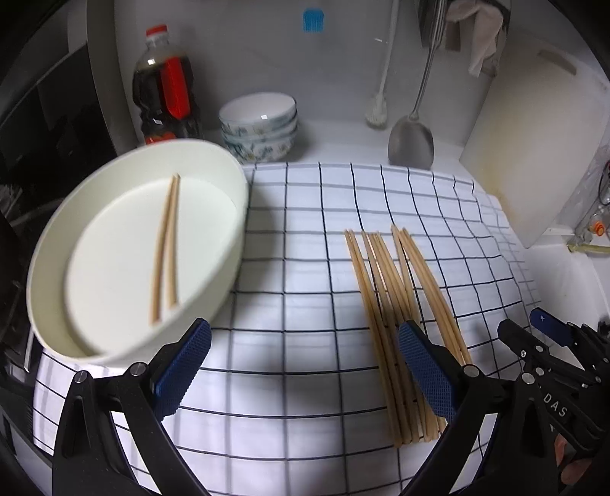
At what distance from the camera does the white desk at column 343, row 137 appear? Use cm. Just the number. 41.0
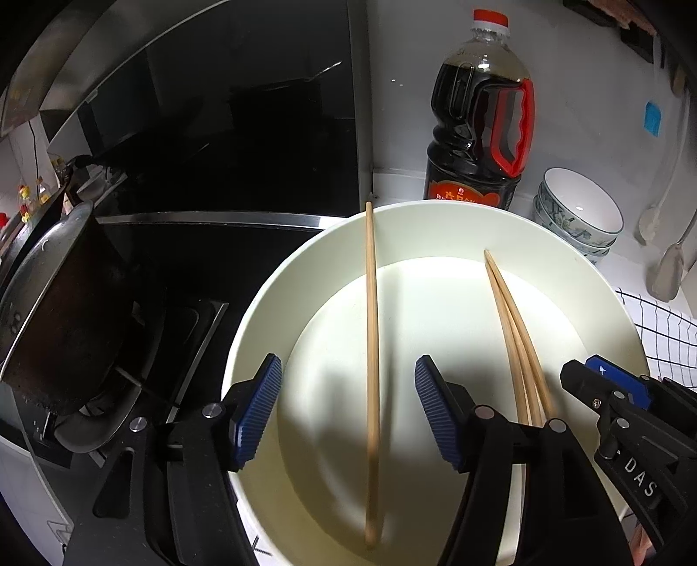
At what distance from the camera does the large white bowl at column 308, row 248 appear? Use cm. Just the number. 17.9
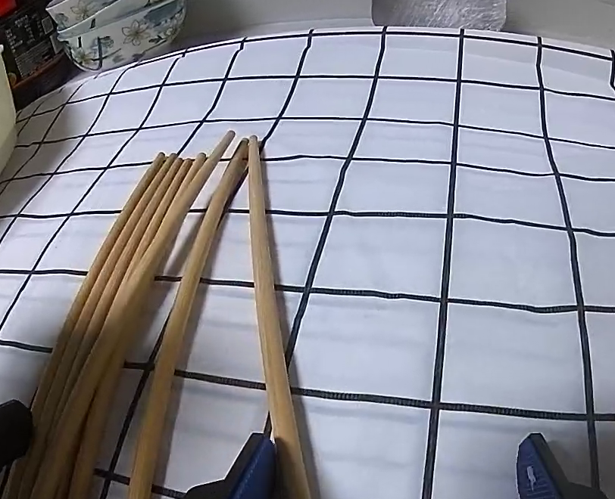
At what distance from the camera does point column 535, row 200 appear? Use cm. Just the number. 17.5
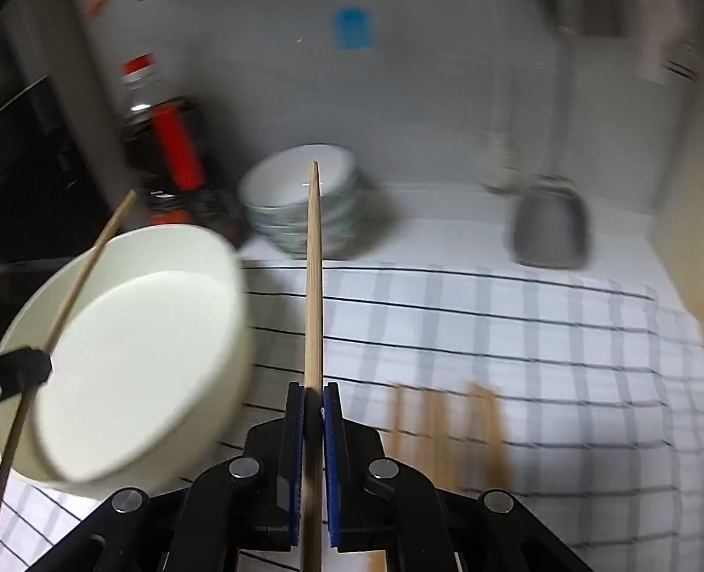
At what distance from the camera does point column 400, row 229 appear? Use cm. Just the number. 43.9
